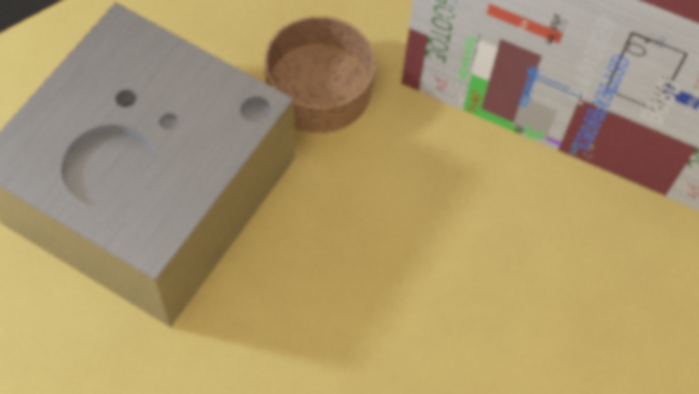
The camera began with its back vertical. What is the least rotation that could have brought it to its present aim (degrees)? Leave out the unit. 62
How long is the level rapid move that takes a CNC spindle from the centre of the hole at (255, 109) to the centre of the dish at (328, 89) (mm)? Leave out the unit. 75
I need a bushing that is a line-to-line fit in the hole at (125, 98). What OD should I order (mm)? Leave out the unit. 13
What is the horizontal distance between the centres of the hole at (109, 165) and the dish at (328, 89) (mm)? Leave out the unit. 159
